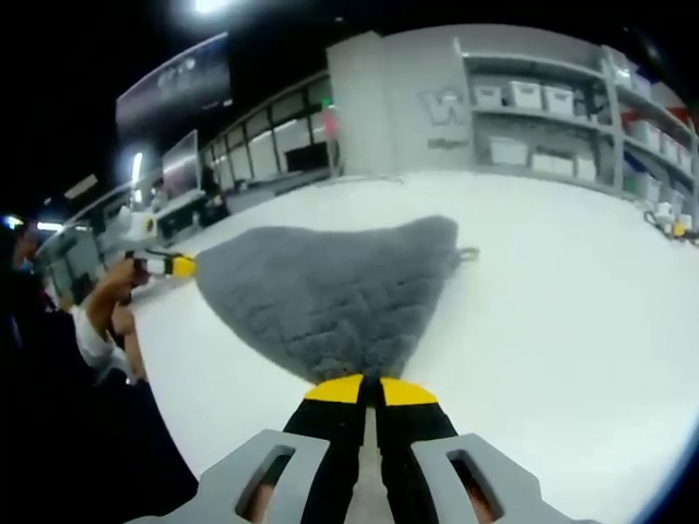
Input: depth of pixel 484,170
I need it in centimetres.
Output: ~179.6 cm.
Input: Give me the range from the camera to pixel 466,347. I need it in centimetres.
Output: ~13.7 cm.
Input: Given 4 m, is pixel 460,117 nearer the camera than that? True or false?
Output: True.
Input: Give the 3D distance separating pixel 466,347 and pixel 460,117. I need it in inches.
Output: ~110.4 in.
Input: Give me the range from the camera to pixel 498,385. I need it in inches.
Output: ~4.2 in.
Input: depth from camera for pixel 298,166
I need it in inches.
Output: ~131.6 in.
